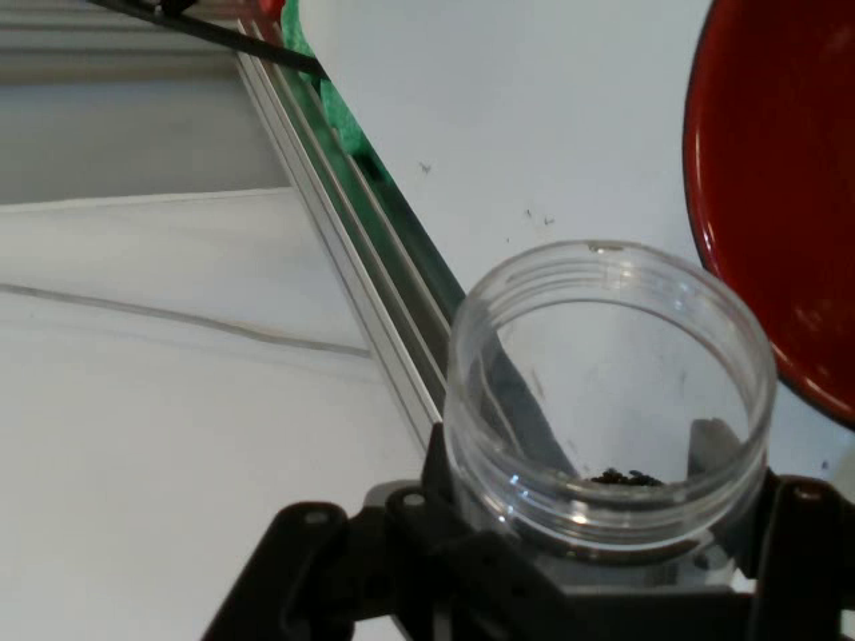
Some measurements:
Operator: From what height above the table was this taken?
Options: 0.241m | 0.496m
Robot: 0.241m
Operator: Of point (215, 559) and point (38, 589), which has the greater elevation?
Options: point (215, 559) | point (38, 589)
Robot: point (38, 589)
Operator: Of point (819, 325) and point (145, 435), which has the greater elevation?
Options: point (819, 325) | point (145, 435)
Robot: point (145, 435)
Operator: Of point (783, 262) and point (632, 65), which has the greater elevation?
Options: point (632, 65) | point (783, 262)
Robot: point (783, 262)
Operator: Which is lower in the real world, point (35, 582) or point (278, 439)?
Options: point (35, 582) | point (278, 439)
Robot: point (278, 439)
